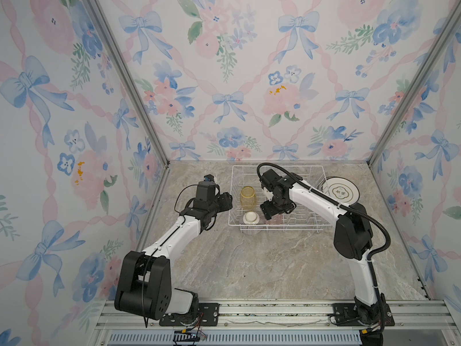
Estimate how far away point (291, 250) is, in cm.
90.7
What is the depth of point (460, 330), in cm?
72.8
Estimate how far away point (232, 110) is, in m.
1.023
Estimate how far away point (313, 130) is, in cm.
111.3
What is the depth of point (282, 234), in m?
0.953
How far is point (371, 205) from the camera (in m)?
1.052
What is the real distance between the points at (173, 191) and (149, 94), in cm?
46.3
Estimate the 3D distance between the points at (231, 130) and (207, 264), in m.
0.648
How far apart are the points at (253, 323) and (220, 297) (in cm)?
14.7
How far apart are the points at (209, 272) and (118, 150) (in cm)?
60.3
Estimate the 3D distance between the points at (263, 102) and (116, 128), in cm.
62.1
